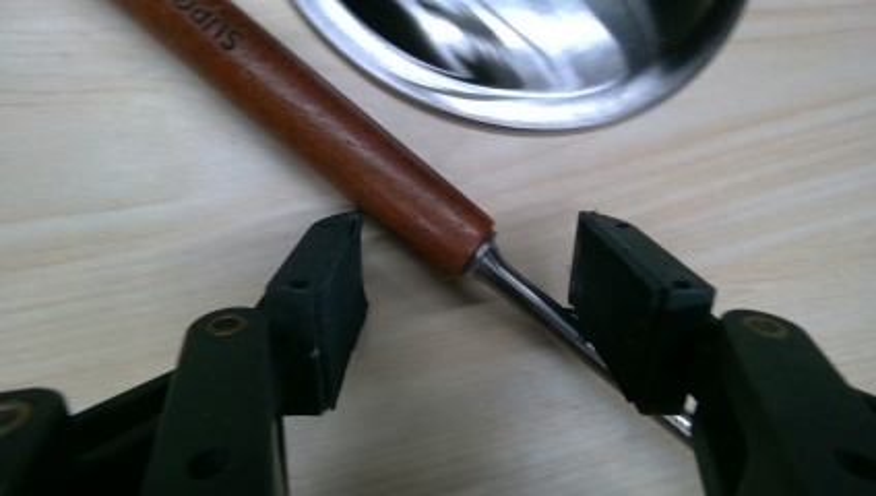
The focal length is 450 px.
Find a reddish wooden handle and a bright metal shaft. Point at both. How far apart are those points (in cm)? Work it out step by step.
Reddish wooden handle: at (333, 135), depth ≈ 10.0 cm
Bright metal shaft: at (527, 296), depth ≈ 9.4 cm
Difference in the image plane ≈ 5.5 cm
Depth difference = 10.0 − 9.4 = 0.6 cm
Total distance = √(difference in the image plane² + depth difference²) = √(5.5² + 0.6²) = 5.5 cm
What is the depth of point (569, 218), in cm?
11.9
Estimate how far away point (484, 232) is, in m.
0.091
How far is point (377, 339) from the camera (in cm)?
10.9
